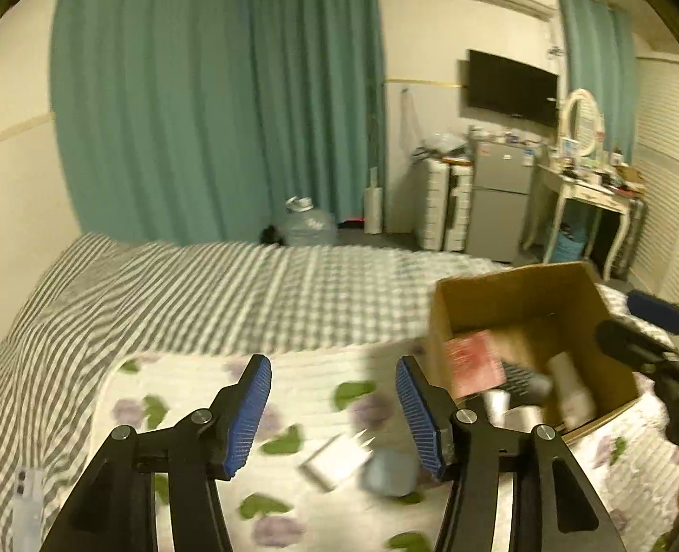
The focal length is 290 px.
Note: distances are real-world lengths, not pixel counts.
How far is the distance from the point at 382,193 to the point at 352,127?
1.813 feet

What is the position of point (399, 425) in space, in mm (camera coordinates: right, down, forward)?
(65, 160, 273)

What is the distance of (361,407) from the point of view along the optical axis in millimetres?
287

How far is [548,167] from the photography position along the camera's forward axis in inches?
58.07

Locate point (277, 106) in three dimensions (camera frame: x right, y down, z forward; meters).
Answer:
(-0.452, -1.266, 1.820)

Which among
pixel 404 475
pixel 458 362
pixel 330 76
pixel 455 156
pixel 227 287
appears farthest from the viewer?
pixel 330 76

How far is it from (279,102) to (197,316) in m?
1.98

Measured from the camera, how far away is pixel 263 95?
175.1 cm

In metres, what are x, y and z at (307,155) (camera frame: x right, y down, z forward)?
(-0.239, -0.911, 2.026)

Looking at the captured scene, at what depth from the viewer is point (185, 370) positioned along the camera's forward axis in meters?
0.30

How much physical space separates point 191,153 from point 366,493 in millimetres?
1483

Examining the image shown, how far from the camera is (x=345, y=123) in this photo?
1871mm

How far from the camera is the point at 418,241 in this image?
6.319 ft

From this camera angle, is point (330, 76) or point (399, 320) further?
point (330, 76)

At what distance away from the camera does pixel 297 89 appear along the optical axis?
175.6 cm

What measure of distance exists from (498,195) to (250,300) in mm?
1660

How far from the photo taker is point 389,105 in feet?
5.60

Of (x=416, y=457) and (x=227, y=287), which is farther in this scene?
(x=227, y=287)

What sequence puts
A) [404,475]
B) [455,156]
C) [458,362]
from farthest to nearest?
[455,156], [458,362], [404,475]

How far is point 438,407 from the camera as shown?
3.26 inches

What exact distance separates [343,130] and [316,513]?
6.984ft

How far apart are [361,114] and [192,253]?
5.779 ft

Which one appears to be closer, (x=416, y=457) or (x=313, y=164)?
(x=416, y=457)
